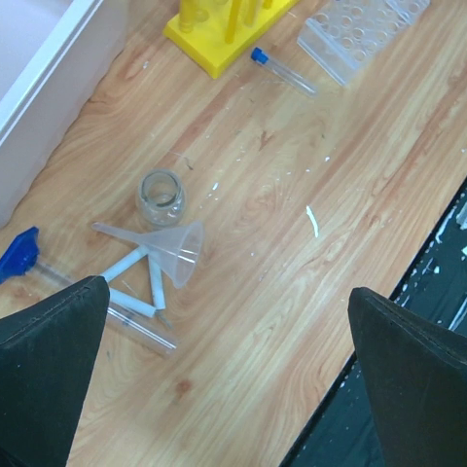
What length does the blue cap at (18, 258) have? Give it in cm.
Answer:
5.4 centimetres
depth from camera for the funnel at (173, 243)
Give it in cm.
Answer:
37.9 centimetres
